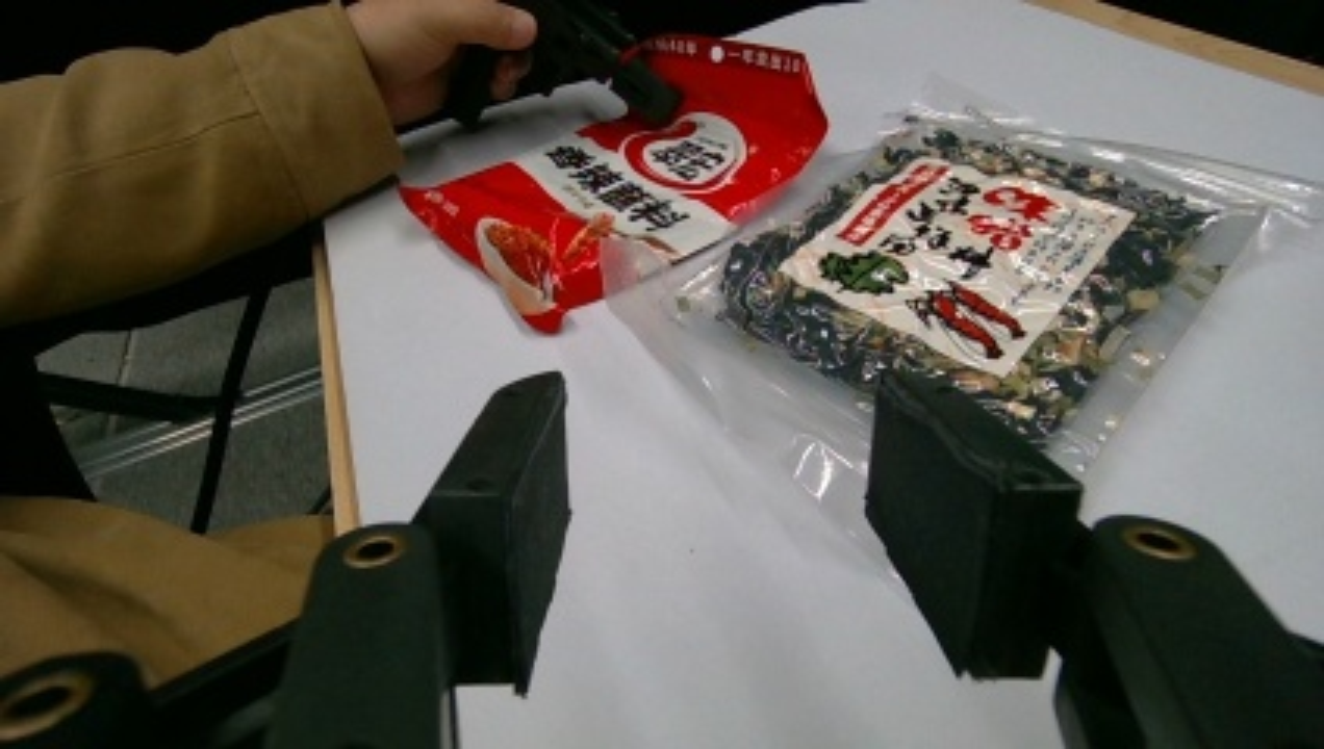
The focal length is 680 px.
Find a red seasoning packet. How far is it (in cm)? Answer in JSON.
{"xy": [635, 182], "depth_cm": 37.8}
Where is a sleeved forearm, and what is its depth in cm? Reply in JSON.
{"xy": [176, 154], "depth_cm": 35.0}
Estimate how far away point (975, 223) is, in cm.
29.4
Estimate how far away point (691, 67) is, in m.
0.404
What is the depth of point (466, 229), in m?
0.346
